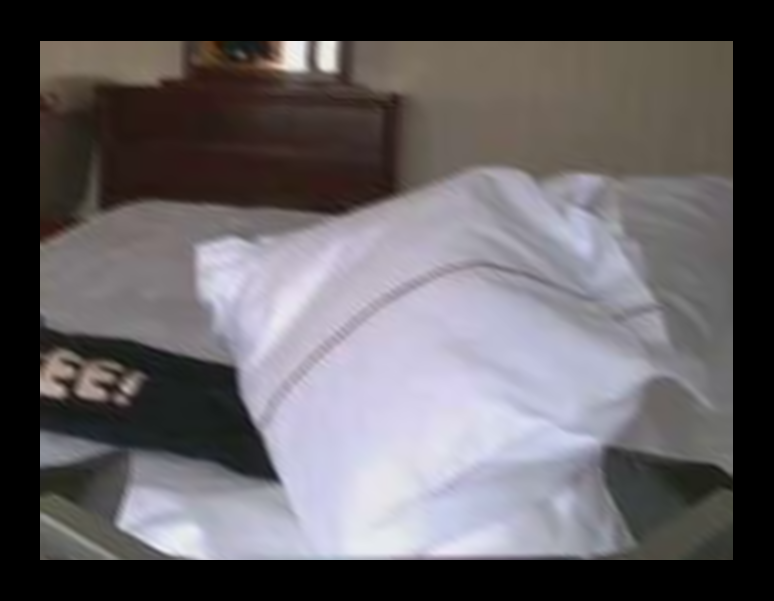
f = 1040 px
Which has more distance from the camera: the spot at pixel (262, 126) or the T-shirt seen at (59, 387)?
The spot at pixel (262, 126).
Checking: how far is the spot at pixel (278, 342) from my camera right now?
Around 0.88m.
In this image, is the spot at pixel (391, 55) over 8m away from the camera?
Nope.
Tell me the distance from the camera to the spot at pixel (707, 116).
Around 4.10m.
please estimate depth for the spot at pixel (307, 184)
Around 3.82m.
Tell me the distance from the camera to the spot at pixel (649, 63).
Around 4.08m.
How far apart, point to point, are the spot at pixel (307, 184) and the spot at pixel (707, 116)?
Around 1.60m.
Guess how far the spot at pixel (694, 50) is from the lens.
Around 4.05m.
